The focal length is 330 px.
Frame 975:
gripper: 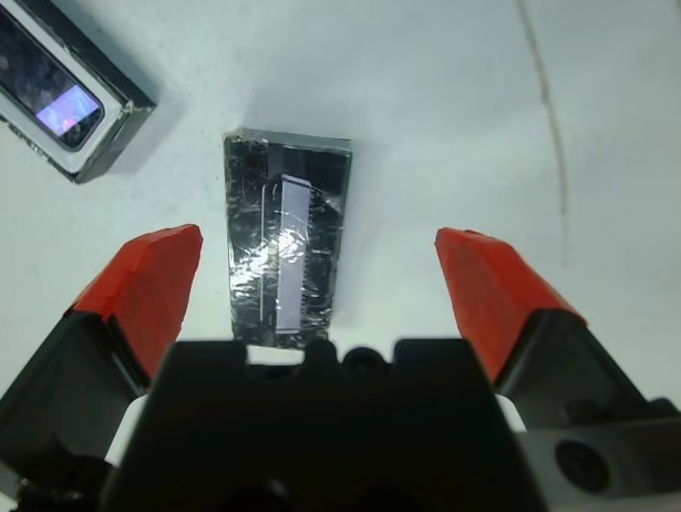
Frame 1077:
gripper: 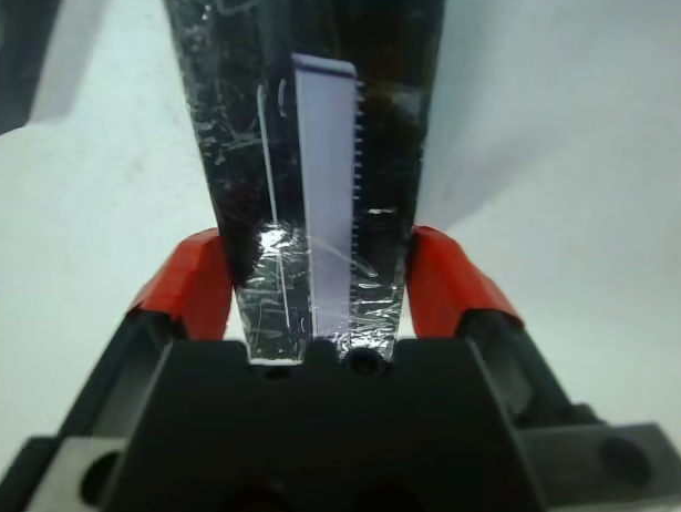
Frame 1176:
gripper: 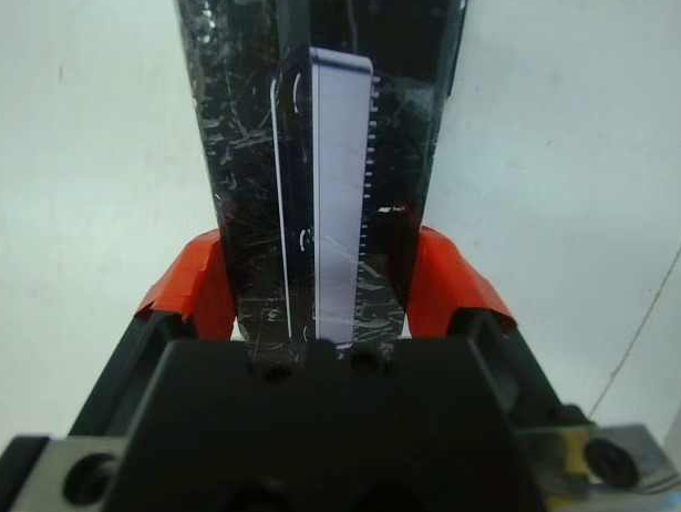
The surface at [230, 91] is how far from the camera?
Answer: 8 cm.
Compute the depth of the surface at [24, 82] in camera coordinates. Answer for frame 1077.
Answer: 10 cm.
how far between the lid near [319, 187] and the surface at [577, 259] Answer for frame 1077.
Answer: 10 cm.
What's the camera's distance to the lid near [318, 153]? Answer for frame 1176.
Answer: 9 cm.
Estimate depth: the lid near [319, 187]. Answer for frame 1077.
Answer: 9 cm.
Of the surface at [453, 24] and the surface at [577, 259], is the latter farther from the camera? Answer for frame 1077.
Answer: Yes.
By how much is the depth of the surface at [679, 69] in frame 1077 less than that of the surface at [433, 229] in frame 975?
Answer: 10 cm.
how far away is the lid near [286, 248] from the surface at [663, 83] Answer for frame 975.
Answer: 19 cm.
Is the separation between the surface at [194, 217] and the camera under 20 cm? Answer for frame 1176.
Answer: Yes.
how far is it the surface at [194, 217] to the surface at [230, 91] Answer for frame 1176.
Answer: 8 cm.
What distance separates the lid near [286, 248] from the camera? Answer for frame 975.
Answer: 17 cm.
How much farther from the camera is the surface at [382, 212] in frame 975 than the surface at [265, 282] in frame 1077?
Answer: 8 cm.
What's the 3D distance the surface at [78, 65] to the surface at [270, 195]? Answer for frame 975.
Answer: 10 cm.
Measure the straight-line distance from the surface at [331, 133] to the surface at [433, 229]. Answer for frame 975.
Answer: 8 cm.
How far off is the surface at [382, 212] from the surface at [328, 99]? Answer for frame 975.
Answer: 6 cm.
